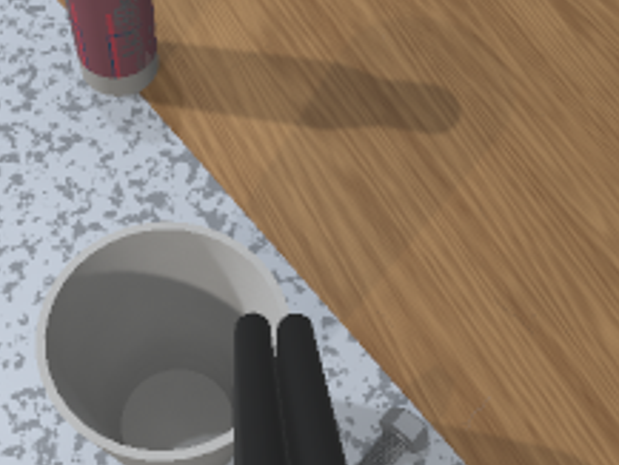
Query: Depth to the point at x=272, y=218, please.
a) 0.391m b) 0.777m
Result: a)
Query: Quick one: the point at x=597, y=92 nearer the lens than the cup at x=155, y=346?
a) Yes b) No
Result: b)
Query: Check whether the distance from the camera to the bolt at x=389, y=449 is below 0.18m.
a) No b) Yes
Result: a)
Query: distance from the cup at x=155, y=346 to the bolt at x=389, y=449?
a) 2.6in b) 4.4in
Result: b)
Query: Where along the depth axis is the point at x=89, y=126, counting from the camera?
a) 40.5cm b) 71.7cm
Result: a)
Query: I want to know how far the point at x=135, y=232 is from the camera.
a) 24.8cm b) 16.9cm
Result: a)
